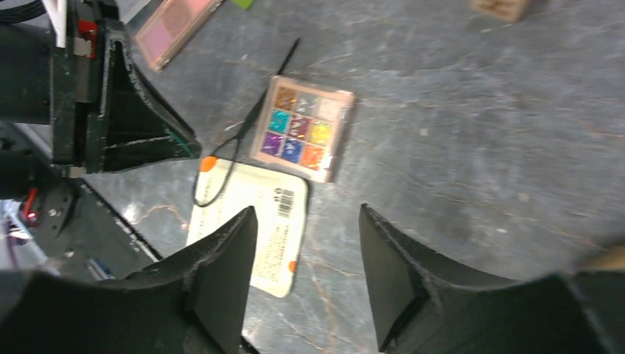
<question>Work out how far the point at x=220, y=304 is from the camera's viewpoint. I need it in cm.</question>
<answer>8.7 centimeters.</answer>
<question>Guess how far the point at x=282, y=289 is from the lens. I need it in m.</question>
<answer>0.260 meters.</answer>
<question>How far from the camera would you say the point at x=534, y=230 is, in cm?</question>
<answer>19.2 centimeters.</answer>
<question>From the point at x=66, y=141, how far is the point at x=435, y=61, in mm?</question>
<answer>238 millimeters.</answer>
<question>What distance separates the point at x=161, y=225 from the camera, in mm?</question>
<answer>323 millimeters.</answer>
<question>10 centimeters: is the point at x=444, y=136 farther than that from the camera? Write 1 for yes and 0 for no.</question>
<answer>1</answer>
